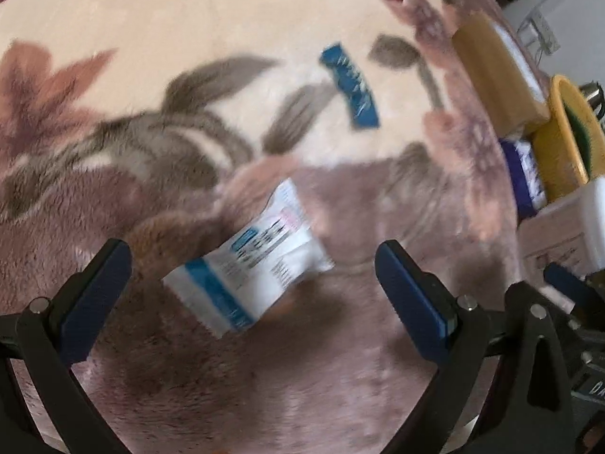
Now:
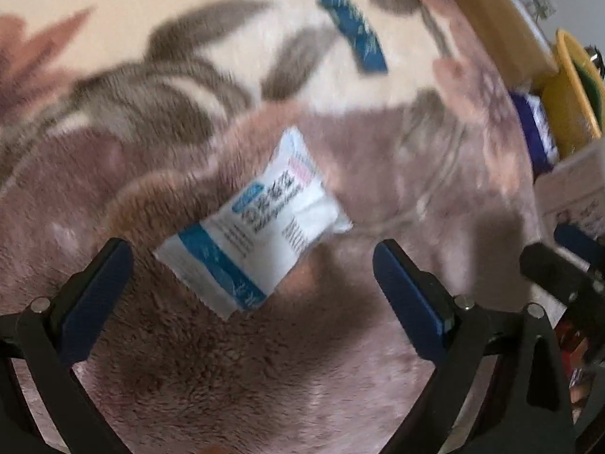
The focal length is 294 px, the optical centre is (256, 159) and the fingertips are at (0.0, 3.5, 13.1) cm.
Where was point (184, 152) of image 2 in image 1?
[193, 196]
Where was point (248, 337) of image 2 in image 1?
[237, 353]
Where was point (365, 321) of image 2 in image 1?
[339, 347]
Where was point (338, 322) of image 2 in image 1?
[315, 347]
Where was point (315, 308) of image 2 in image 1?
[296, 333]
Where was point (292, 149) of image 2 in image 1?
[285, 199]
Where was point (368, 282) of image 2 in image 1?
[344, 313]
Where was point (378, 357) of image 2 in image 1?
[350, 379]
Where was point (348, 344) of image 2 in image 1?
[322, 365]
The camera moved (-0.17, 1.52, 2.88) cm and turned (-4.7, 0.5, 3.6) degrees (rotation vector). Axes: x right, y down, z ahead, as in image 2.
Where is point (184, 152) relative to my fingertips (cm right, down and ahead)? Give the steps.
Match in image 1: (193, 196)
Lens distortion: small
Corrected for the turn = (193, 196) rotated by (4.7, -0.5, -3.6) degrees = (192, 176)
Shift in y = 176 - 152 = 24 px
Pixels from centre = 176 - 159 = 17 px
Depth = (focal length * move down - pixels from centre * move ahead) / shift = (294 * 1.52 - 17 * 2.88) / 24 = (446.88 - 48.96) / 24 = 397.92 / 24 = 16.6 cm
Right of the camera = (x - centre x) * depth / focal length = (184 - 256) * 16.6 / 294 = -4.1 cm
Down from the camera = (y - centre y) * depth / focal length = (152 - 159) * 16.6 / 294 = -0.4 cm
Offset = (right, down, depth) - fingertips = (-4.1, -0.4, 16.6) - (0.0, 3.5, 13.1) = (-4.1, -3.9, 3.5) cm
If I closed now, would that point be between the fingertips? no
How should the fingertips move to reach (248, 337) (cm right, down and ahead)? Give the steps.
Match in image 1: (237, 353)
Lens distortion: too large to triangulate
Estimated depth ~ 13.7 cm
Right of the camera ~ -0.5 cm
Down from the camera ~ 9.6 cm
Offset = (right, down, depth) - fingertips = (-0.5, 9.6, 13.7) - (0.0, 3.5, 13.1) = (-0.5, 6.1, 0.6) cm
If I closed now, would that point be between the fingertips? no
